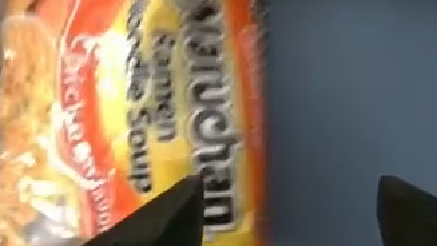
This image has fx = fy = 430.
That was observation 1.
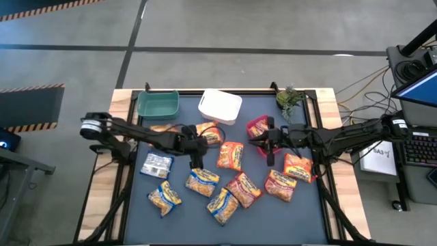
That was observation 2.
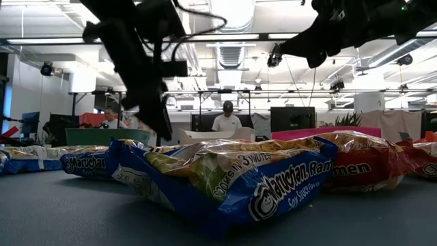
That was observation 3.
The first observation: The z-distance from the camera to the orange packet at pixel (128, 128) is 0.146 meters.
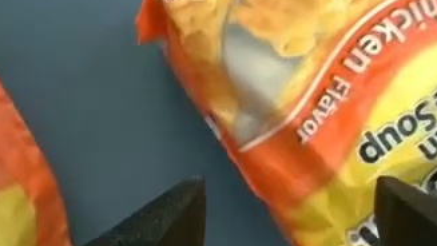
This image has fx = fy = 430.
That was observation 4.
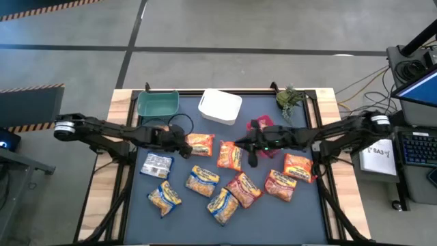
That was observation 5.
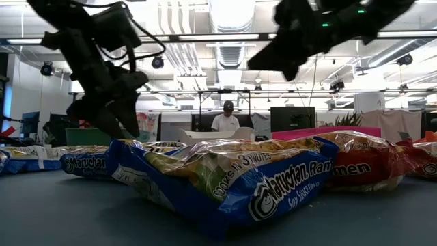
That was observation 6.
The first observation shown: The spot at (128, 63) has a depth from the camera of 0.147 meters.
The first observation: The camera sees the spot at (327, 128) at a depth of 0.156 meters.
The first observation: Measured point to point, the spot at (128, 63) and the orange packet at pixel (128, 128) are 0.022 meters apart.
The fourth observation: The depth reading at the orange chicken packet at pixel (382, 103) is 0.123 meters.
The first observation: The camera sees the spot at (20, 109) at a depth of 0.170 meters.
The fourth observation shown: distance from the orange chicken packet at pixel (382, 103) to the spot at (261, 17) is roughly 0.044 meters
